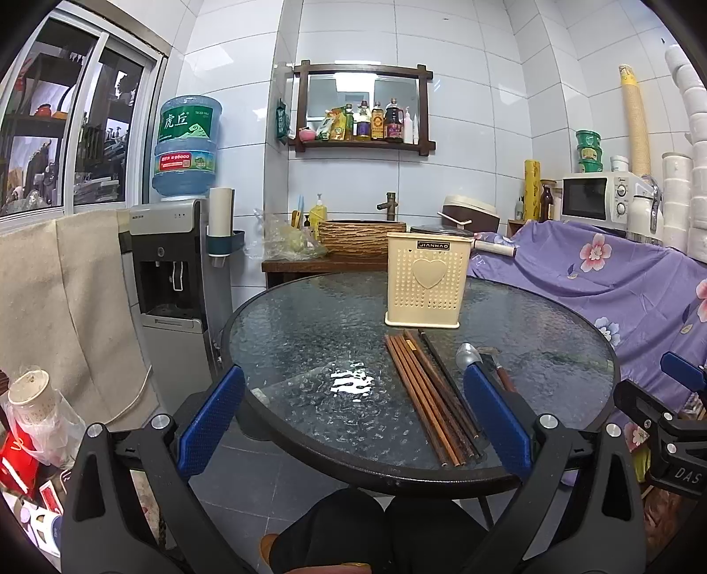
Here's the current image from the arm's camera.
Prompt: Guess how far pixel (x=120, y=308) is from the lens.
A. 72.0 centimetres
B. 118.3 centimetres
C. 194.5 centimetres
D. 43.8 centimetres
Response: A.

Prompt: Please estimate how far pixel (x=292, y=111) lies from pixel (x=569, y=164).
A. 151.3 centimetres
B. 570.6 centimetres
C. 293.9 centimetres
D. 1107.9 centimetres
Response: A.

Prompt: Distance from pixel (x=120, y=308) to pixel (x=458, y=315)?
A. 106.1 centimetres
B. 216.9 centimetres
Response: A.

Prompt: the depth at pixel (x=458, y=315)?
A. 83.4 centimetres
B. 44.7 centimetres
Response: B.

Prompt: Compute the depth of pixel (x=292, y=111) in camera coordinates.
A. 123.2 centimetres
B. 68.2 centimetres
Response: A.

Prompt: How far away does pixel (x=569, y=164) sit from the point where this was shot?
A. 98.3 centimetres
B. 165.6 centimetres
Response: A.

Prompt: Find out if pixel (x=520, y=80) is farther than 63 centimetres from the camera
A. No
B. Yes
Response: B.

